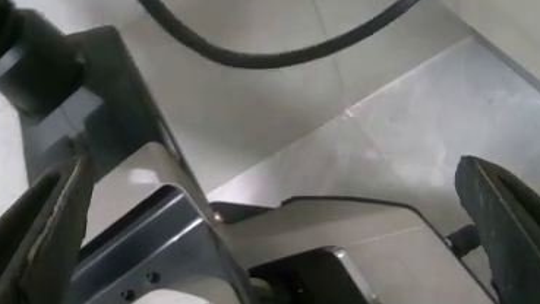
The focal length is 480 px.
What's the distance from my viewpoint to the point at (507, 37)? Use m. The camera is 0.732 metres from the point at (507, 37).
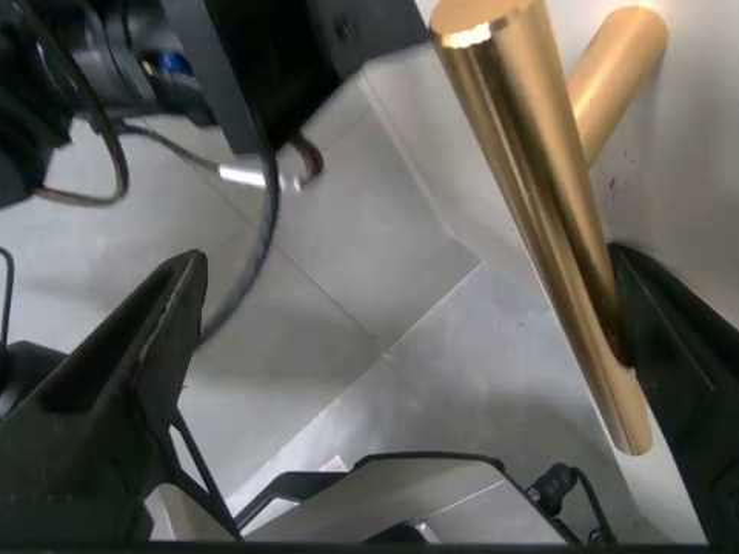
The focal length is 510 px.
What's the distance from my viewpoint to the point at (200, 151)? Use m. The camera is 0.554 metres from the point at (200, 151).
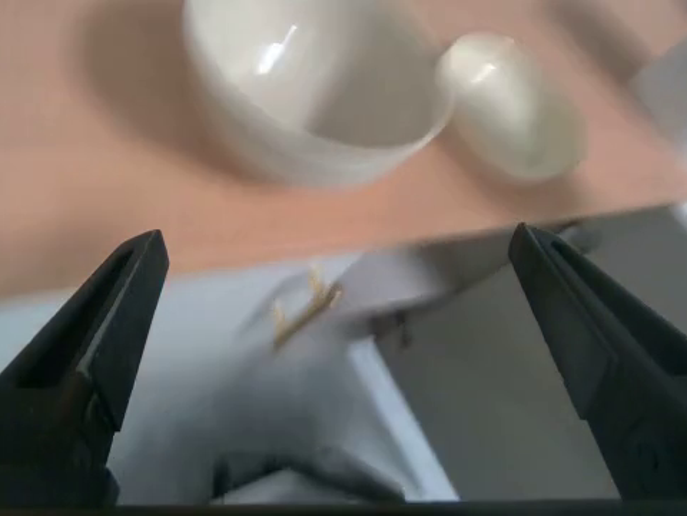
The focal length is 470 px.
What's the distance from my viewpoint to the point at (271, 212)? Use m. The camera is 0.255 metres from the point at (271, 212).
